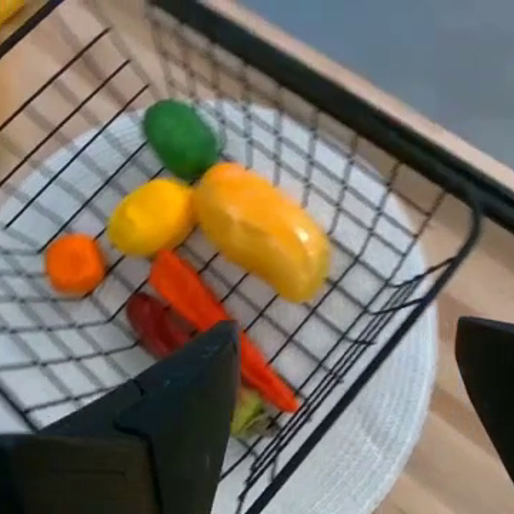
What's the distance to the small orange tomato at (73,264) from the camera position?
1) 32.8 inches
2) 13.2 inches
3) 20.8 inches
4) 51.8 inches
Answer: 2
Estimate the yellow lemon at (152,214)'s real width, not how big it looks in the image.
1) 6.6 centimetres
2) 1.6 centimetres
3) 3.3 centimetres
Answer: 1
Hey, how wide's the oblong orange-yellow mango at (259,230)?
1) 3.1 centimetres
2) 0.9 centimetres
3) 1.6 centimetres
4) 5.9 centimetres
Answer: 4
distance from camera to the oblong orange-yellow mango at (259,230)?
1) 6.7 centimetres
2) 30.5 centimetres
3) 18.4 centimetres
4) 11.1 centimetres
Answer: 2
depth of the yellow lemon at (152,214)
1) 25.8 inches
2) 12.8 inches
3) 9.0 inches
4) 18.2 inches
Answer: 2
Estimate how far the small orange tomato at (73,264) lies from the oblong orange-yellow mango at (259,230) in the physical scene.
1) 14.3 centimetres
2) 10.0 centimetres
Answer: 1
